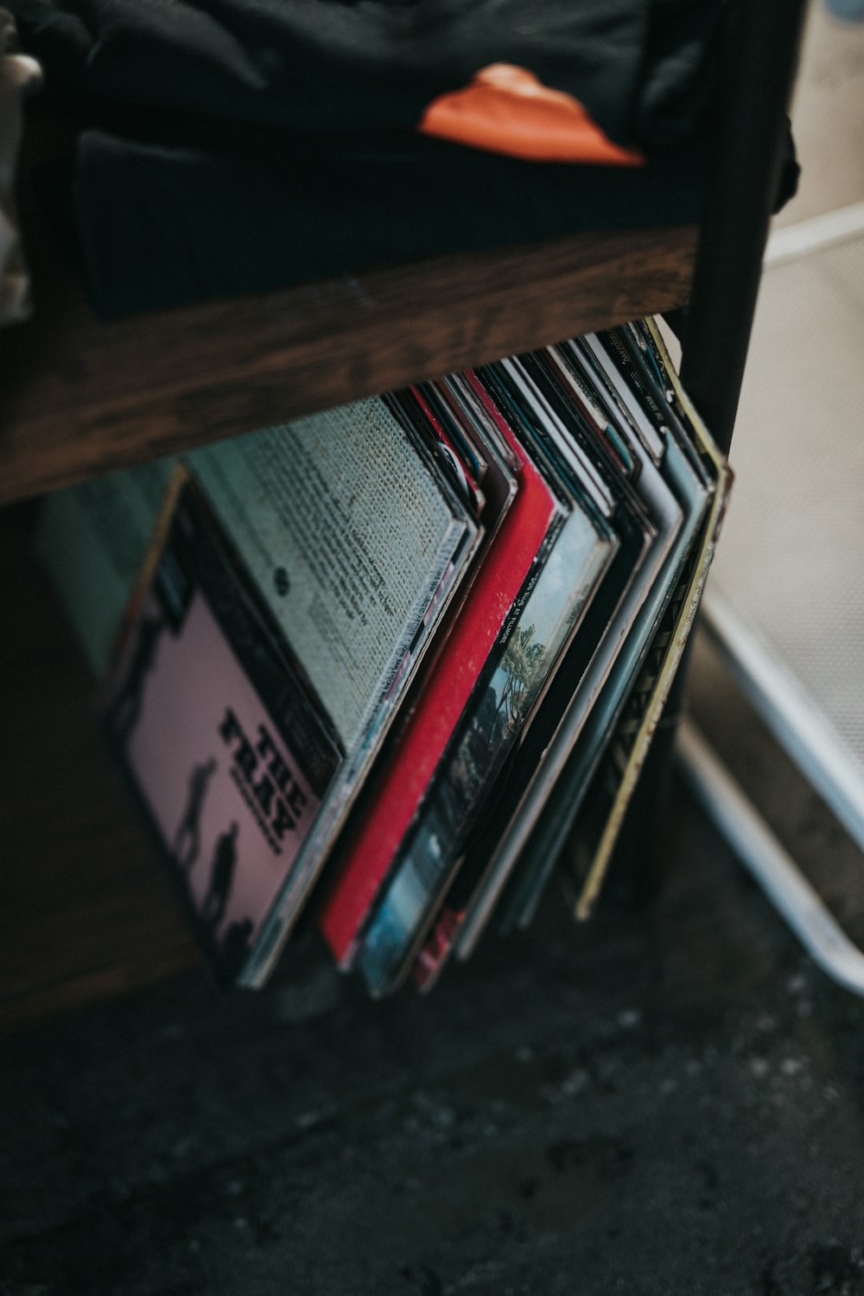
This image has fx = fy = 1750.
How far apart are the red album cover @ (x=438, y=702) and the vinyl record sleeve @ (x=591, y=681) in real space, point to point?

9.4 centimeters

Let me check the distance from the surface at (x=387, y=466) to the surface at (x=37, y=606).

50.1 centimeters

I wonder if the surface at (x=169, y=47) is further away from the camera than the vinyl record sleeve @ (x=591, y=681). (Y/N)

N

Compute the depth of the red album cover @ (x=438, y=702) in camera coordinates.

100.9 centimeters

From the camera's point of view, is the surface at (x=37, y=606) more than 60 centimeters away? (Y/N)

Y

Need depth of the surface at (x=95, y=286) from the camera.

80.0 centimeters

